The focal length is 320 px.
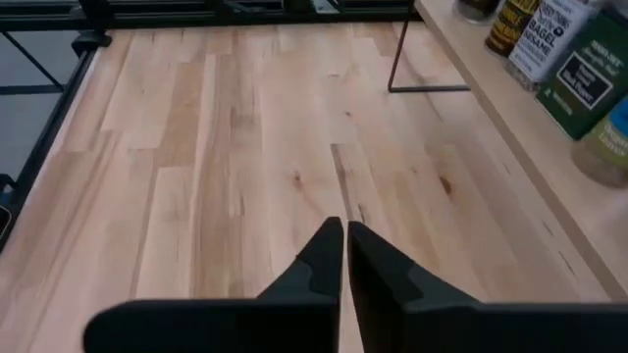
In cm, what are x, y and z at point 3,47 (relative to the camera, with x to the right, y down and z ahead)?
(-178.6, -75.7, 180.8)

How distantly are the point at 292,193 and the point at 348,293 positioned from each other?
134mm

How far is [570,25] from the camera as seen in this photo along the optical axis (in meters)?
0.243

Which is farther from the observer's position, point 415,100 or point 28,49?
point 28,49

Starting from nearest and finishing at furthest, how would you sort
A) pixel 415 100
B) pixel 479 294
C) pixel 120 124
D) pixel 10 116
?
pixel 479 294, pixel 120 124, pixel 415 100, pixel 10 116

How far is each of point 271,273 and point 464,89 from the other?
435 mm

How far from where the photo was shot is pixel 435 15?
0.371m

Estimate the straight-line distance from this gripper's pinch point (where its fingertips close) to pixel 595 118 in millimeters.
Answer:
242

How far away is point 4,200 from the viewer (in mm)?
345

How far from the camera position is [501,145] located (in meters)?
0.454

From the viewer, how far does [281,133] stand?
0.445m

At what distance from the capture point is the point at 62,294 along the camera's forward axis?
301 mm

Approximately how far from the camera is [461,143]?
451mm

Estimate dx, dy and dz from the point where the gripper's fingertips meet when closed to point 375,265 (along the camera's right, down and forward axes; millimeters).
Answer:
(3, 1, -37)

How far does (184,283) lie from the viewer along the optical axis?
1.028ft

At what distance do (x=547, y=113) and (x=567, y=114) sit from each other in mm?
18

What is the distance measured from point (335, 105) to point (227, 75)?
0.609 ft

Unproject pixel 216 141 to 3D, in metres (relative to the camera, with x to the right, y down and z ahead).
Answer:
(-0.134, -0.051, 0.430)

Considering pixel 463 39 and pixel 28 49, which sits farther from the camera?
pixel 28 49

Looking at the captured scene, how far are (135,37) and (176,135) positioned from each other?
278mm

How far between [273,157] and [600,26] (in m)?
0.333

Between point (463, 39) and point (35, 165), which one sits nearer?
point (463, 39)

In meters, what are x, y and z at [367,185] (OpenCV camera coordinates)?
(0.066, 0.008, 0.398)

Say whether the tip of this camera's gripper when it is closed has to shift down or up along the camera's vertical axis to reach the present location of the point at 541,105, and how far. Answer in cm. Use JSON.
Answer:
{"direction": "up", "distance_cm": 8.4}

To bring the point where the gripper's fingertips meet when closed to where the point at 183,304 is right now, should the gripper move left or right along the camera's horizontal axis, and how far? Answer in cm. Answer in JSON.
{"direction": "left", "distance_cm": 2.5}

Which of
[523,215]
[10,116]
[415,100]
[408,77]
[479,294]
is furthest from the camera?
[10,116]

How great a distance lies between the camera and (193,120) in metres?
0.453
